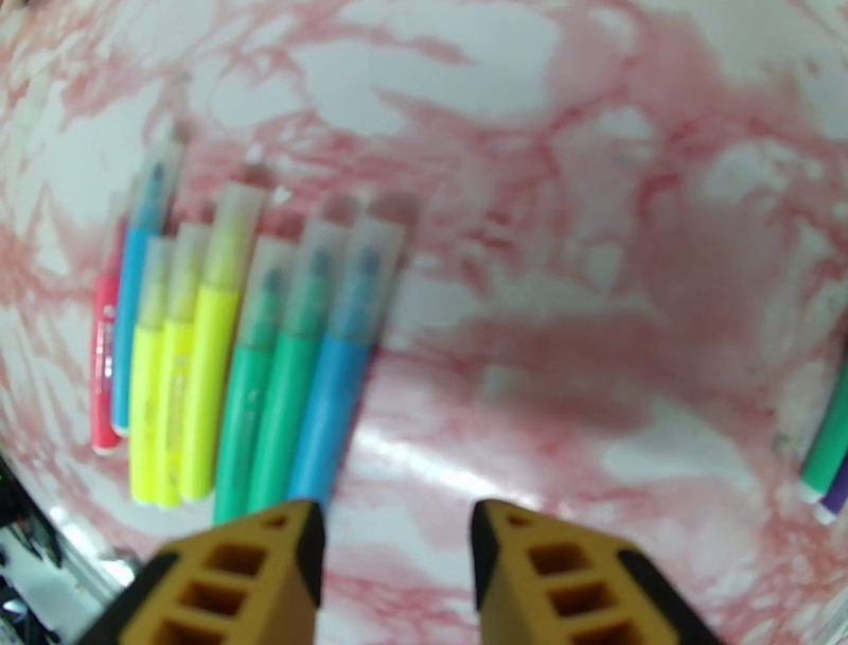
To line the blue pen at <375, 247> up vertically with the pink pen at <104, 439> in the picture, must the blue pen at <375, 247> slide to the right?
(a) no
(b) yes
a
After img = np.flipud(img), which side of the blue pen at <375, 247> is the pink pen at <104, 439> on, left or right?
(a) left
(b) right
a
